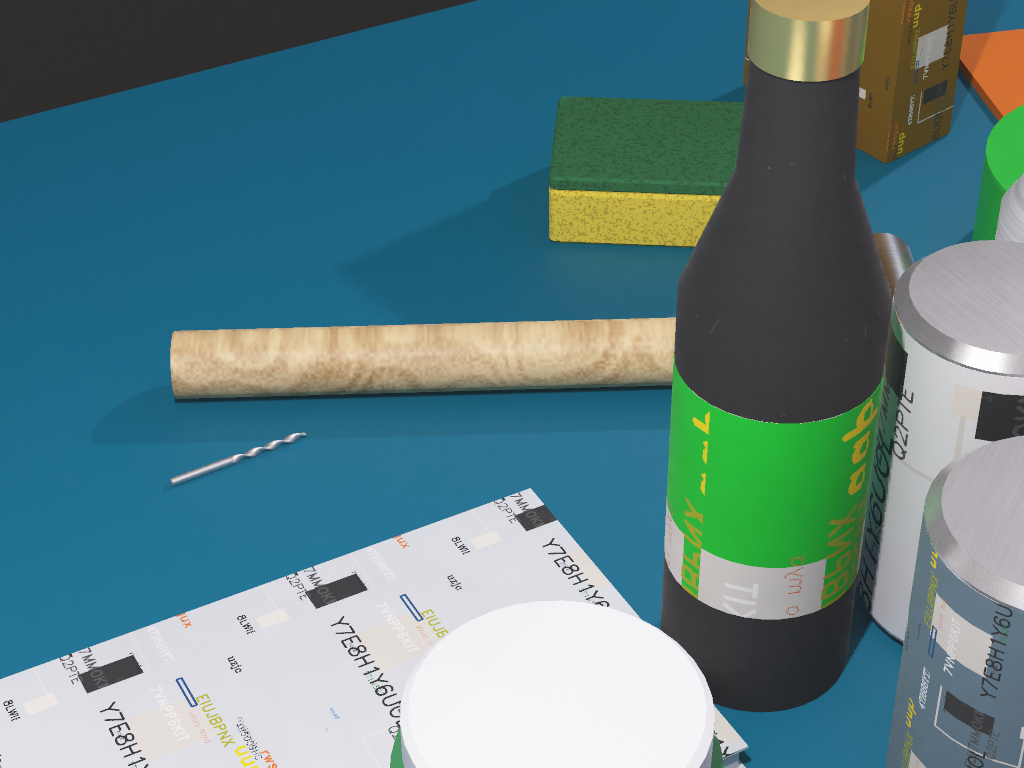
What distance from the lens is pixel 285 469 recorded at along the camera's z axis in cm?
74.3

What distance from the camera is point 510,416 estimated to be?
766 millimetres

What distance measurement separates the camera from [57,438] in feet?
2.486

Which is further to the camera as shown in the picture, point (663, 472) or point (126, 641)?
point (663, 472)

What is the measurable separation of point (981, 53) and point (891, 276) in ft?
0.734

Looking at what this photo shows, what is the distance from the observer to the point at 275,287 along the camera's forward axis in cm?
83.1

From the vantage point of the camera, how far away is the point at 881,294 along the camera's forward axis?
1.884 ft

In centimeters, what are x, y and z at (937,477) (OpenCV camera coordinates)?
(11.6, 2.6, 57.3)

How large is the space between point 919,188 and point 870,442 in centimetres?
30.7

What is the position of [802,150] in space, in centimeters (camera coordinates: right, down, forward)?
(7.5, -6.0, 54.2)

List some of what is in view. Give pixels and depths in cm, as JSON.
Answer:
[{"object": "bottle", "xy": [778, 377], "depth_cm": 56.9}]

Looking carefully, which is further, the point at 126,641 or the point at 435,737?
the point at 126,641

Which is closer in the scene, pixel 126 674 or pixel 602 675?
pixel 602 675

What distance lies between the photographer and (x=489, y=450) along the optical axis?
29.54 inches

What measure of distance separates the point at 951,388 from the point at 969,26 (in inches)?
17.38

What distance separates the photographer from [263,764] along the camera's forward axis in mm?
619

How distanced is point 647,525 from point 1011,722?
188 millimetres

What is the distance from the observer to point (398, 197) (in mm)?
883
